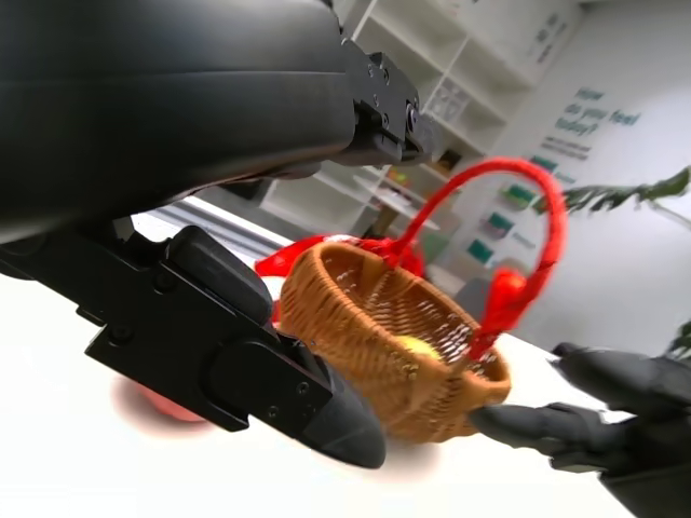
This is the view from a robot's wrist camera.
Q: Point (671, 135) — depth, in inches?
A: 100.1 in or so.
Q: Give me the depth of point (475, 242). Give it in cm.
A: I'd say 364.1 cm.
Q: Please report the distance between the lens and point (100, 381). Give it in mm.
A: I'd estimate 220 mm.
